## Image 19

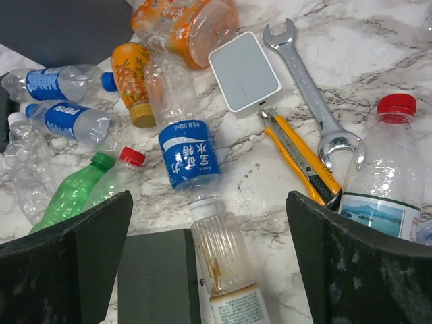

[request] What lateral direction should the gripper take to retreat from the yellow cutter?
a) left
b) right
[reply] a
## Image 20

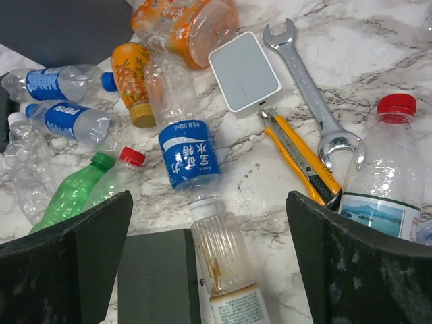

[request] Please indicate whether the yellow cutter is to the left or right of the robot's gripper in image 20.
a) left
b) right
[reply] b
